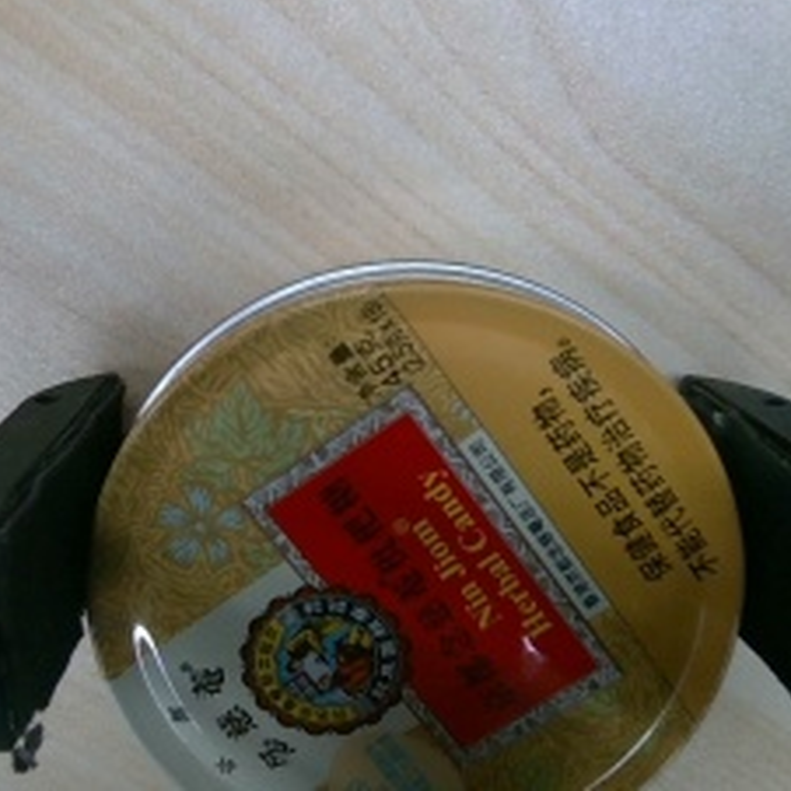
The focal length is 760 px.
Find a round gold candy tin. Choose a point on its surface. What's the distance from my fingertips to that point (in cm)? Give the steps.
Where the fingertips would meet: pixel (388, 414), depth ≈ 11.2 cm
Round gold candy tin: pixel (418, 547), depth ≈ 7.9 cm
Forward = object depth - fingertip depth = 7.9 - 11.2 = -3.3 cm
Right of the fingertips ≈ 0.1 cm
Down from the fingertips ≈ 1.2 cm
Total distance = sqrt(forward^2 + right^2 + down^2) = sqrt((-3.3)^2 + 0.1^2 + 1.2^2) = 3.5 cm
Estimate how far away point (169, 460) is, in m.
0.07
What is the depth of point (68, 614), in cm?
7.5
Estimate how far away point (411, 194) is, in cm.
9.4
